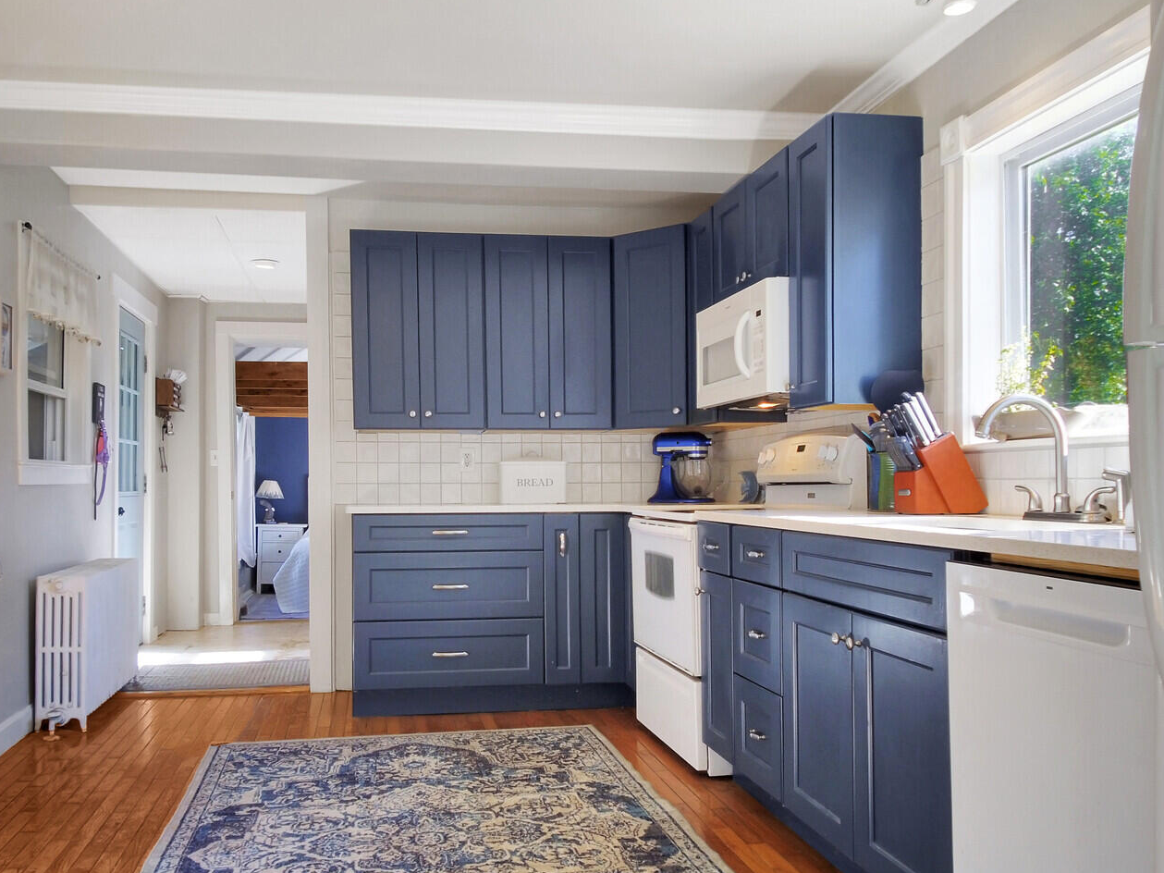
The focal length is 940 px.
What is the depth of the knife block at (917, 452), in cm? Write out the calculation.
Edge pixels: (903, 391), (965, 514)
Physical span ≈ 40.5 cm
Apparent span = √((965 − 903)² + (514 − 391)²) = 138 px
Distance from the camera = focal length × physical span ÷ apparent span = 940 × 40.5 ÷ 138 = 275.9 cm
